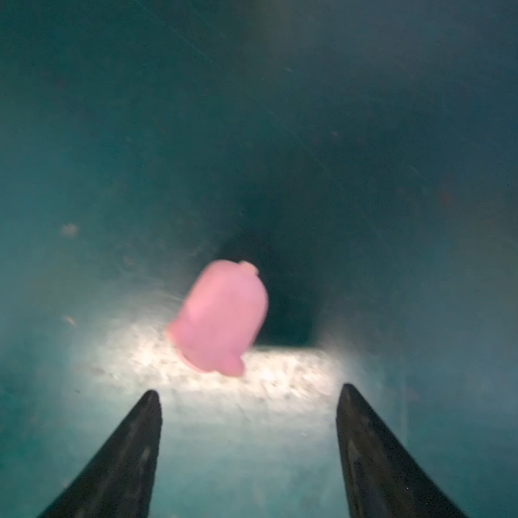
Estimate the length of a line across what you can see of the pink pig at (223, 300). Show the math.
Physical size ≈ 4.4 cm
Opposite edges: (197, 370), (238, 263)
Size in the image = √((238 − 197)² + (370 − 263)²) = 115 px
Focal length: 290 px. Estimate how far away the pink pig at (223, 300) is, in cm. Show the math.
Depth = focal length × physical size ÷ size in the image = 290 × 4.4 ÷ 115 = 11.1 cm
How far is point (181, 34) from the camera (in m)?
0.123
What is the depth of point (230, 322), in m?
0.113
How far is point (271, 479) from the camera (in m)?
0.140
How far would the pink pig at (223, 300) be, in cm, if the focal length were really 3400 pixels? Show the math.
Depth = focal length × physical size ÷ size in the image = 3400 × 4.4 ÷ 115 = 130.1 cm
